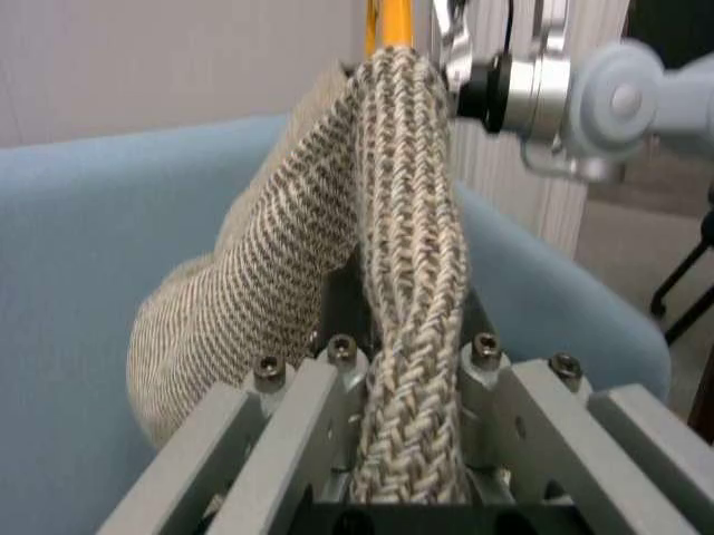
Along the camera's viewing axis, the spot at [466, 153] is one hundred twenty-two centimetres out.
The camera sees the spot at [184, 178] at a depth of fifty-three centimetres.
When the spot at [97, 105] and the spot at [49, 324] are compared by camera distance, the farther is the spot at [97, 105].
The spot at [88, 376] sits forty-seven centimetres from the camera.
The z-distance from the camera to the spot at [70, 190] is forty-four centimetres.
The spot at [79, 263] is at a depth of forty-five centimetres.
